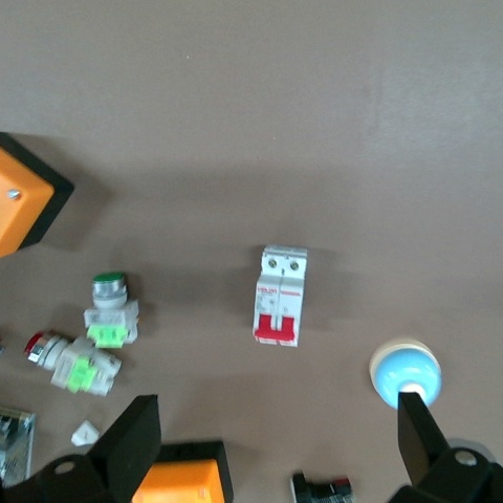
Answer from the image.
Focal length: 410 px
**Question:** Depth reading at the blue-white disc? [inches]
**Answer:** 14 in.

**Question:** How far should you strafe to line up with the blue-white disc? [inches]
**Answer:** Right: 4 in.

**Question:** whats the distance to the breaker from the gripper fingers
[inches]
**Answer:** 6 in.

